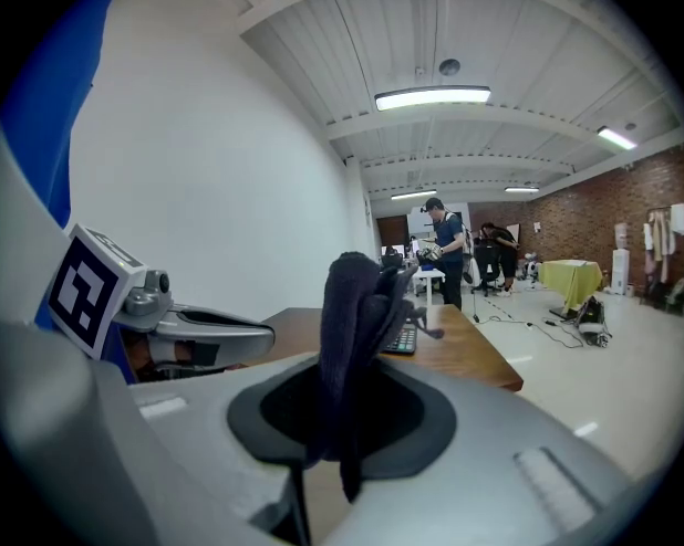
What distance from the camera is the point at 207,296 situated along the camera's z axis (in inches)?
23.39

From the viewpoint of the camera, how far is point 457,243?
1549 millimetres

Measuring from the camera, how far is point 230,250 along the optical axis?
0.72m

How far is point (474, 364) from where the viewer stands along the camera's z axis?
1.099ft

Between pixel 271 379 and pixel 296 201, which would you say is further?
pixel 296 201

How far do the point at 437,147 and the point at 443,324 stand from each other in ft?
11.22

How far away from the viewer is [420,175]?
3.21 meters

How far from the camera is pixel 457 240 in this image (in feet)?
5.08

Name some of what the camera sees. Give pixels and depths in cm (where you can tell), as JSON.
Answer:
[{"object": "cloth", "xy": [355, 332]}, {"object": "calculator", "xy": [406, 343], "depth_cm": 46.9}]

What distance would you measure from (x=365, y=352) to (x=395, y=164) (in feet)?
12.88

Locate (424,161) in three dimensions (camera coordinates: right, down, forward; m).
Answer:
(1.683, -2.287, 2.833)

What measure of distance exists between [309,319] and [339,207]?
188.9 cm

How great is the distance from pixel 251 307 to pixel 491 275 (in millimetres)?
3868

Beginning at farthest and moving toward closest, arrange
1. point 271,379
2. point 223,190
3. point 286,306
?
point 286,306 → point 223,190 → point 271,379

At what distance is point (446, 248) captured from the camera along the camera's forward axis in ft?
5.27

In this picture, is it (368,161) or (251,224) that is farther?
(368,161)

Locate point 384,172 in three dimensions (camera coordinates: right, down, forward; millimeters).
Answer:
(909, -2154, 3202)

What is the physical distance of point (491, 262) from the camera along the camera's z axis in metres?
2.52
